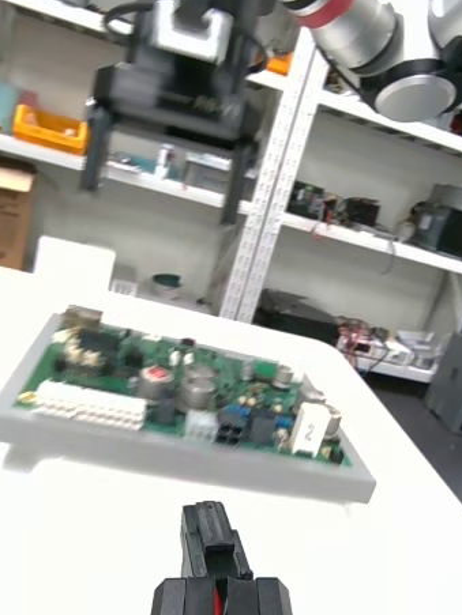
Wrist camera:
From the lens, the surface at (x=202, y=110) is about 1.2 ft away.
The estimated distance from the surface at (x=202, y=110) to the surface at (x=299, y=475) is 0.8 ft.
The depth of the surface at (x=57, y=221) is 9.3 ft.
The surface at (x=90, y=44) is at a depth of 8.7 ft.
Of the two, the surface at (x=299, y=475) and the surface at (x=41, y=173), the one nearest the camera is the surface at (x=299, y=475).
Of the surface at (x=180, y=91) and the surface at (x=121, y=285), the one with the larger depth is the surface at (x=121, y=285).
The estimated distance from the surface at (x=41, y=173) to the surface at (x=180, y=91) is 8.5 ft.
